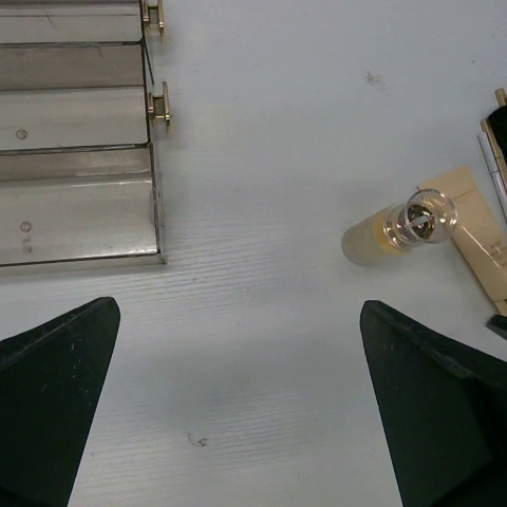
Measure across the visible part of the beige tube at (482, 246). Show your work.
Real size ≈ 3.9 cm
Endpoints: (463, 257), (504, 234)
Size in the image = sqrt((504 - 463)^2 + (257 - 234)^2) = 47 px
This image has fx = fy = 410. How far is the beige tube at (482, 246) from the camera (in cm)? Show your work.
Depth = focal length * real size / size in the image = 410 * 3.9 / 47 = 34.0 cm
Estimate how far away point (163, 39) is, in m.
0.33
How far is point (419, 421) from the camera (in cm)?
9.8
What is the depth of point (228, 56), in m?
0.37
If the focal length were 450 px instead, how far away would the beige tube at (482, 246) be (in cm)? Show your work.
Depth = focal length * real size / size in the image = 450 * 3.9 / 47 = 37.3 cm
